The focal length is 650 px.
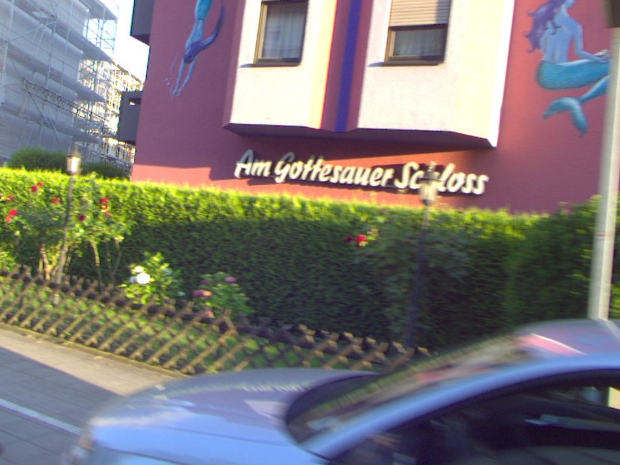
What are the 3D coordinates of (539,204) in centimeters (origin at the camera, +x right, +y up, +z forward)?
(393, 48, 1177)

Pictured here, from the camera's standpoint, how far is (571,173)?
38.1 ft

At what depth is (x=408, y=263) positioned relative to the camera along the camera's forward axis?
767 cm

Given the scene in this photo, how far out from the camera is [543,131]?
1183 cm

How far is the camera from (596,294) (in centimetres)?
577

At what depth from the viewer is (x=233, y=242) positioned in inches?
383

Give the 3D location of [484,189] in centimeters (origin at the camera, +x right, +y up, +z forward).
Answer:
(309, 74, 1207)

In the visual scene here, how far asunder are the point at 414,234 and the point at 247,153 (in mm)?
6190

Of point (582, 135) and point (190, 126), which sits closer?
point (582, 135)

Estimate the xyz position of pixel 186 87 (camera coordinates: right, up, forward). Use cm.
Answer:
(-289, 326, 1488)

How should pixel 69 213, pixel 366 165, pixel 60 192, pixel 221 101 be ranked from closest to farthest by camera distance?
pixel 69 213
pixel 60 192
pixel 366 165
pixel 221 101

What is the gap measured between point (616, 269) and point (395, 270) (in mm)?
2382

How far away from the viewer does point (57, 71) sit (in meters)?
28.5

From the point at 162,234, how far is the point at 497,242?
16.9ft

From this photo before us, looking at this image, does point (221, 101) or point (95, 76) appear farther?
point (95, 76)

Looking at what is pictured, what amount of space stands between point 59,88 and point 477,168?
66.8ft

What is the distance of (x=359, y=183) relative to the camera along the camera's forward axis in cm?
1294

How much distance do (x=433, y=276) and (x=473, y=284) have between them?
951mm

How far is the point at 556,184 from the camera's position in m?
11.7

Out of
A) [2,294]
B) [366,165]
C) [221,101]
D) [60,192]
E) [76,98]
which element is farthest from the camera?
[76,98]

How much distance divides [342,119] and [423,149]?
1643 mm

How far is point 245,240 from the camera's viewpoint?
969 cm

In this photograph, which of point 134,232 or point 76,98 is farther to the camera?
point 76,98
